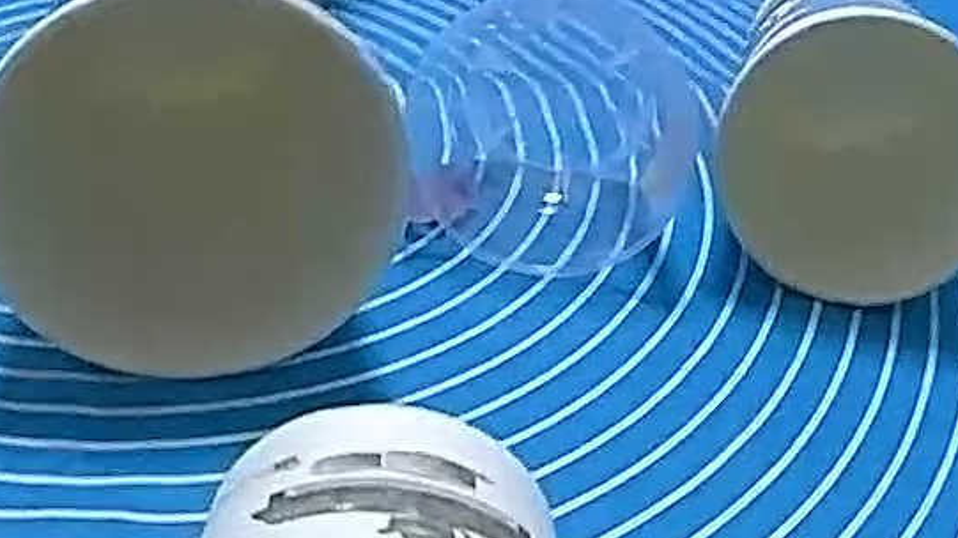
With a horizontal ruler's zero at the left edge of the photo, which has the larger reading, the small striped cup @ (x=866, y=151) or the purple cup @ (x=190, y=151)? The small striped cup
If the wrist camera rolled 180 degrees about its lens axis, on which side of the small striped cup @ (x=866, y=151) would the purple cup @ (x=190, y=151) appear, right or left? Right
